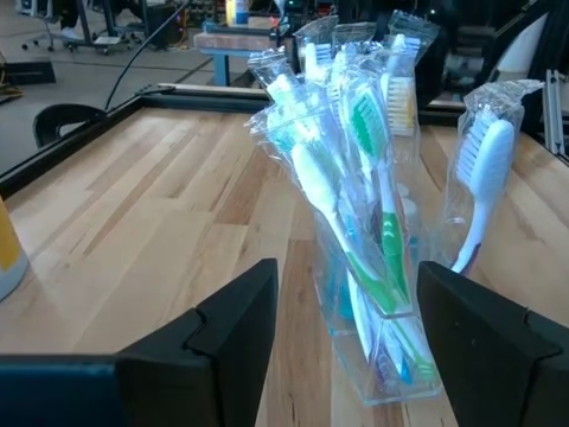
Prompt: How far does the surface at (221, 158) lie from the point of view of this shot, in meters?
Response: The surface at (221, 158) has a depth from the camera of 0.500 meters.

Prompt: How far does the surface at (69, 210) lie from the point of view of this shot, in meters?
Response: The surface at (69, 210) has a depth from the camera of 0.395 meters.

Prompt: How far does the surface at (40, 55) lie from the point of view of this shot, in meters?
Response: The surface at (40, 55) has a depth from the camera of 3.697 meters.

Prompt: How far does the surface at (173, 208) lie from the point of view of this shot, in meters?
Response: The surface at (173, 208) has a depth from the camera of 0.402 meters.

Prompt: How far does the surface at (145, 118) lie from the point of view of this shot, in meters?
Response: The surface at (145, 118) has a depth from the camera of 0.636 meters.

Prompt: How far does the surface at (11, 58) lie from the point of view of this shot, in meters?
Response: The surface at (11, 58) has a depth from the camera of 3.479 meters.

